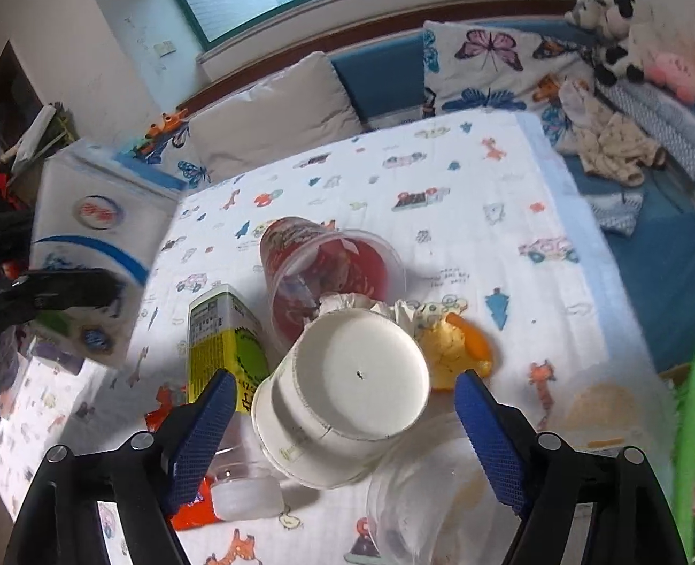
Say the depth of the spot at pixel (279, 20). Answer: Roughly 1.352m
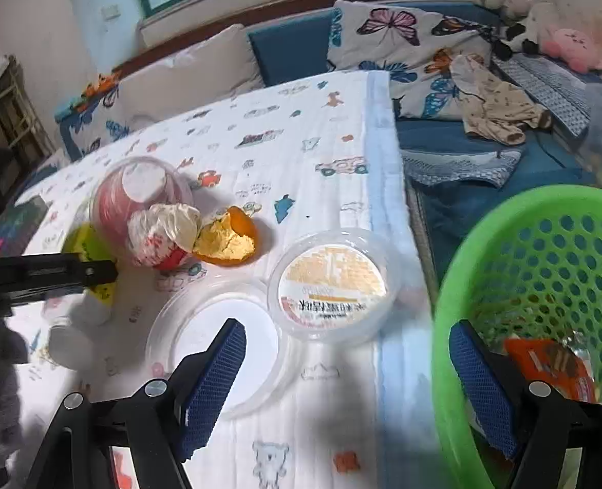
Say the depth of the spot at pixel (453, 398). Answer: Roughly 0.113m
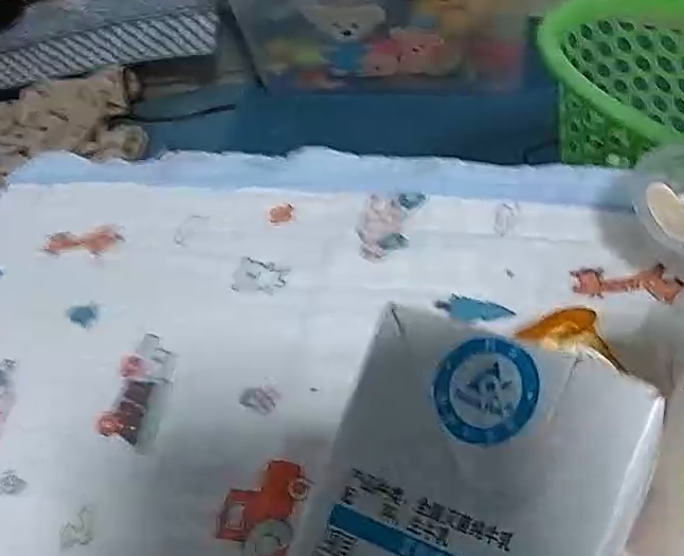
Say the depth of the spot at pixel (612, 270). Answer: Roughly 0.278m
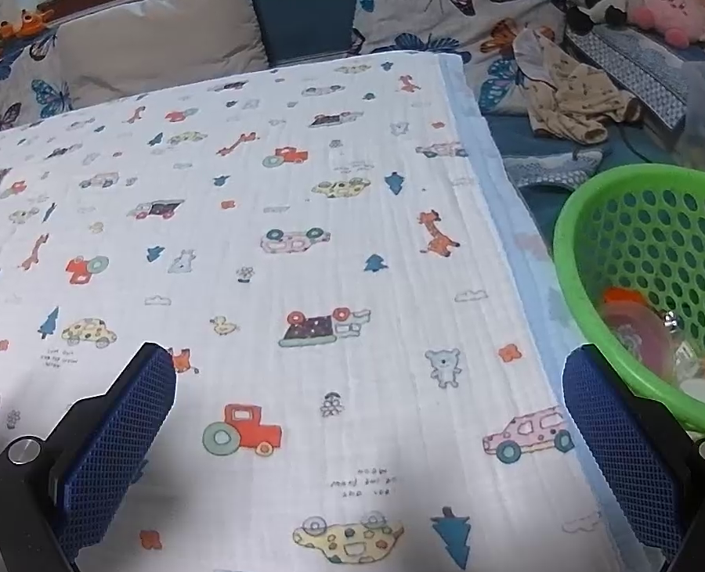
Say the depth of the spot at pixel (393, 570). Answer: Roughly 0.195m
